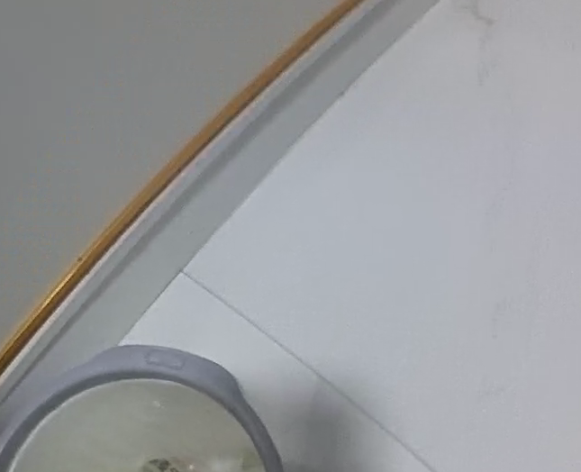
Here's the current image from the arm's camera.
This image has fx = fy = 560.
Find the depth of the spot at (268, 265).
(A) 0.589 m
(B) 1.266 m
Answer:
A
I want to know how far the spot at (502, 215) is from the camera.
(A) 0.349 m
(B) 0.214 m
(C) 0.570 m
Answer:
C
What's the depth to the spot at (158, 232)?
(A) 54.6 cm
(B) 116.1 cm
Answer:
A
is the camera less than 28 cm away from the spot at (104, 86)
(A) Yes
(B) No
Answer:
B
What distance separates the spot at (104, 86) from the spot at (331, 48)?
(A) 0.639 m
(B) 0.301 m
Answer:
B
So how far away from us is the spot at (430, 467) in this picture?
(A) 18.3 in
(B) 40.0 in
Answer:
A
